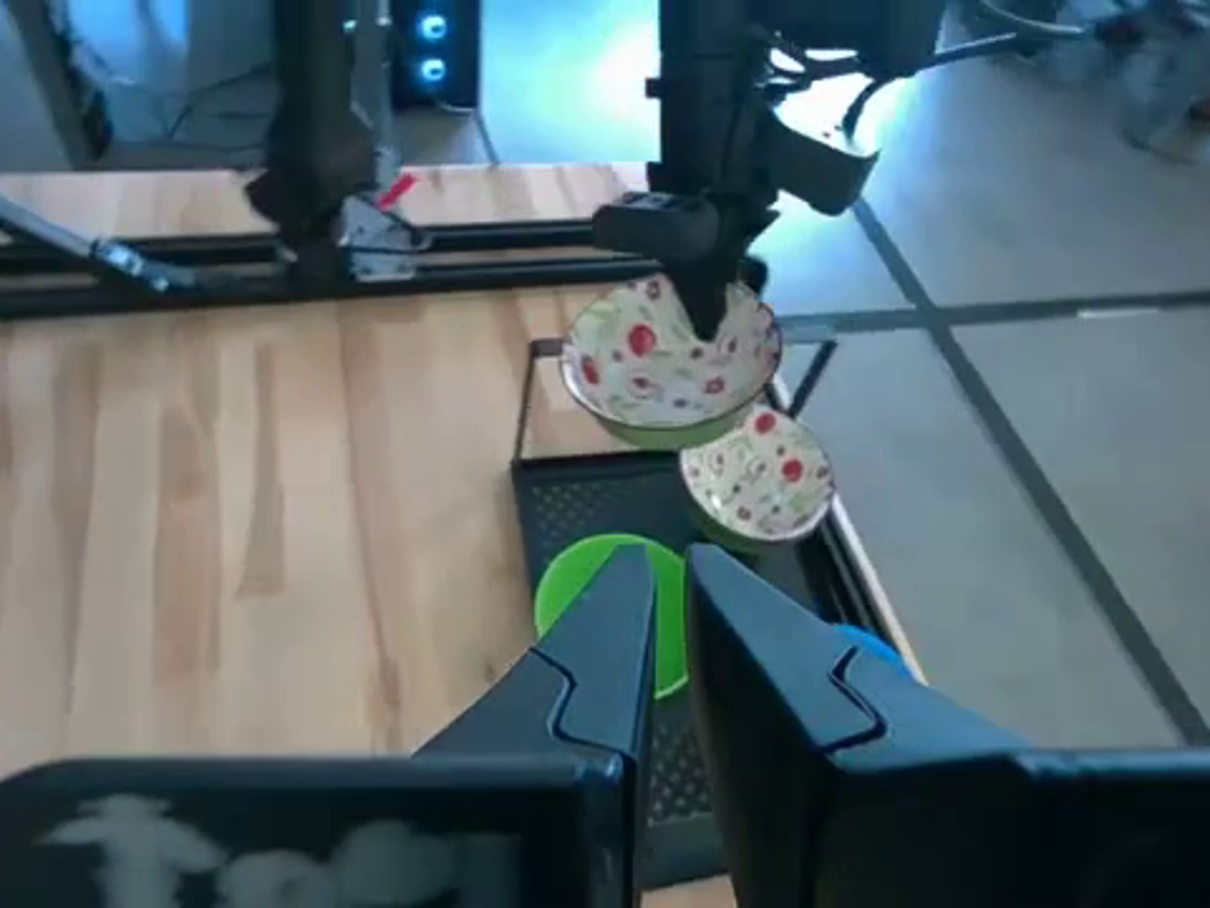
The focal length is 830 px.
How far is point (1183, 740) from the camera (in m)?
1.574
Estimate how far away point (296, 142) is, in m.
0.614
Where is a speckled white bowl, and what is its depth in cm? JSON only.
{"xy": [760, 483], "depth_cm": 66.3}
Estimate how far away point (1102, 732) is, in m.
1.552
